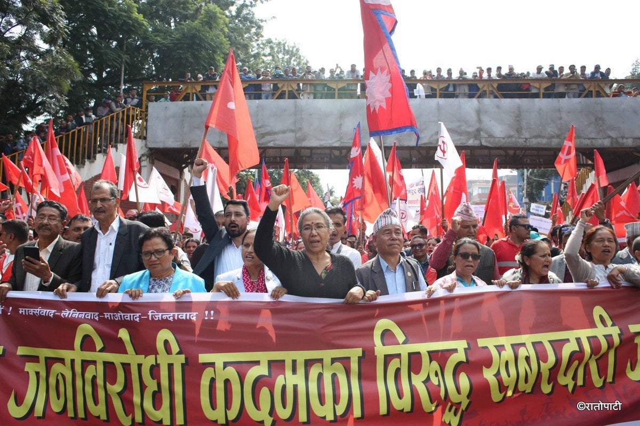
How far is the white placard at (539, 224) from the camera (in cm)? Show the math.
Endpoints: (528, 220), (551, 226)
Physical size ≈ 28.9 cm
Size in pixels = √((551 - 528)² + (226 - 220)²) = 24 px
Focal length ≈ 580 px
Distance = focal length · physical size / size in pixels = 580 · 28.9 / 24 = 698.4 cm
